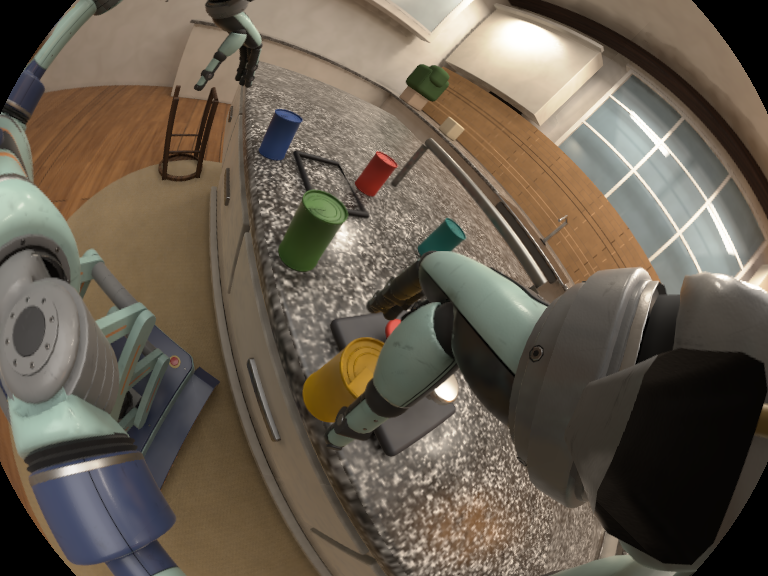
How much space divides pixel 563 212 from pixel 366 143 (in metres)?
2.44

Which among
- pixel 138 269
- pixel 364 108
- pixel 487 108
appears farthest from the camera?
pixel 487 108

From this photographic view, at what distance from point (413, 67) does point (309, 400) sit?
460.1 cm

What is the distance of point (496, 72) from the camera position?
2.34 m

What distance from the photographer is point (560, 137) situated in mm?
2206

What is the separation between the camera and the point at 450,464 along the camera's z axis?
0.888ft

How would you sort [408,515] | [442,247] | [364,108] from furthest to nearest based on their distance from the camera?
1. [364,108]
2. [442,247]
3. [408,515]

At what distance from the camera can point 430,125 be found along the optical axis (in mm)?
2417

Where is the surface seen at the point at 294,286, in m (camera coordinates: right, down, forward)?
(-0.109, -0.002, 0.297)

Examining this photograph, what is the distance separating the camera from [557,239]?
88.75 inches

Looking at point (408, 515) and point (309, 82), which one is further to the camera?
point (309, 82)

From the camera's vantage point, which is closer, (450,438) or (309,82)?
(450,438)

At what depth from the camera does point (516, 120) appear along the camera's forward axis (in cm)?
237.5

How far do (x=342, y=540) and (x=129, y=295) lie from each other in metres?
0.59

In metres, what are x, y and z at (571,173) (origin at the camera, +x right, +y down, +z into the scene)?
(2.032, -1.241, 2.031)

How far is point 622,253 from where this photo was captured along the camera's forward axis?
1.73 metres

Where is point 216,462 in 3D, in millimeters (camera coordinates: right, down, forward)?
(-653, 680, 672)

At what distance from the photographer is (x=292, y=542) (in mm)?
612

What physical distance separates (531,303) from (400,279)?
0.10 m

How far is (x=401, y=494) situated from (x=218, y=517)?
0.96 m

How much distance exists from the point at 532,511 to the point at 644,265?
105.98 inches

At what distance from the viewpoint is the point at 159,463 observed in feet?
1.51

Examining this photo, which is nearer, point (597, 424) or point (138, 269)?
point (597, 424)
